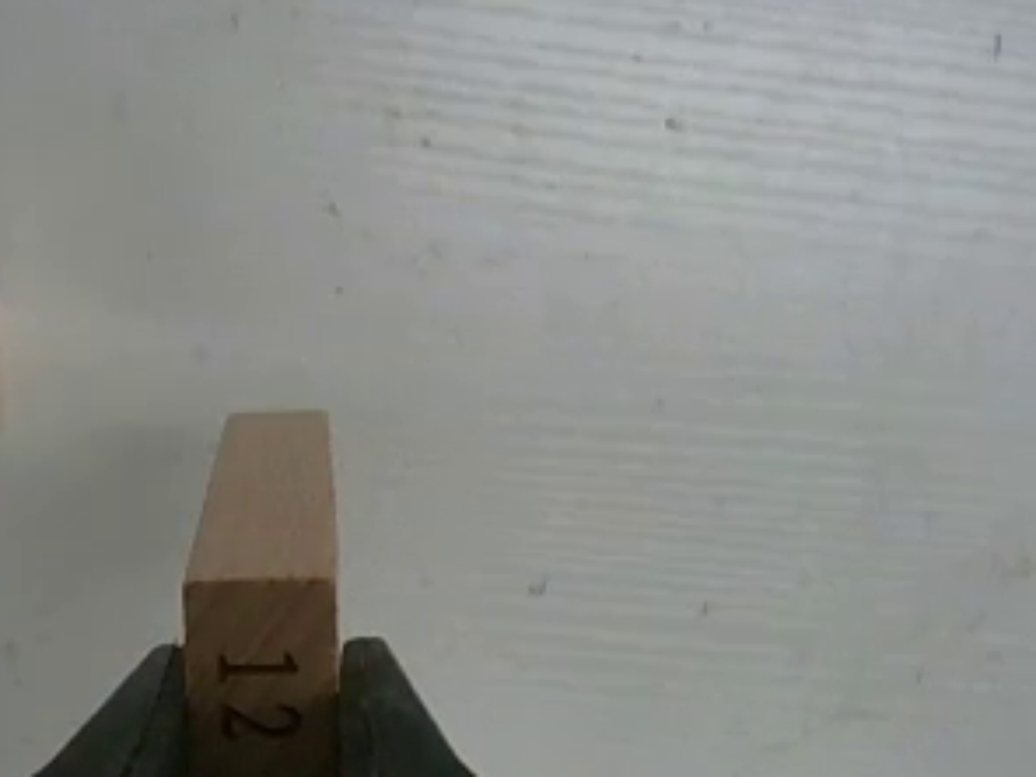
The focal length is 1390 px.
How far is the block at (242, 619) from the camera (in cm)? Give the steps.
Physical size ≈ 1.4 cm
Endpoints: (187, 619), (337, 619)
Size in the image = 337 - 187 = 150 px
Distance from the camera = focal length * physical size / size in the image = 1390 * 1.4 / 150 = 13.0 cm
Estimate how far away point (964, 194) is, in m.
0.253
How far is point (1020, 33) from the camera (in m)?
0.248
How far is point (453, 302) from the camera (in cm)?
26.1
